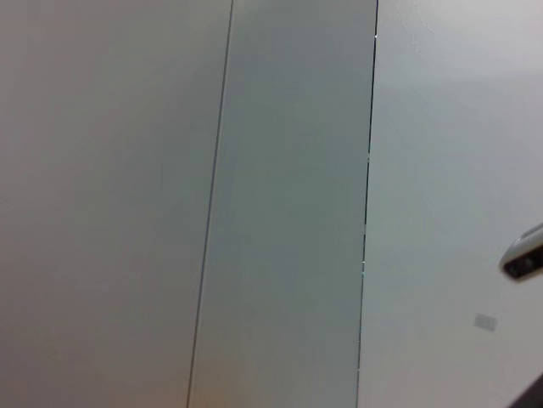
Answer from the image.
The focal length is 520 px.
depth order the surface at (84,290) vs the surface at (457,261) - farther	surface at (457,261)
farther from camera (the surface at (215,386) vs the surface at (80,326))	surface at (215,386)
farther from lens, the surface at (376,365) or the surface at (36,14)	surface at (376,365)
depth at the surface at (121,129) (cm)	48.9
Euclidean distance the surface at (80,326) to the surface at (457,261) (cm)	59.3
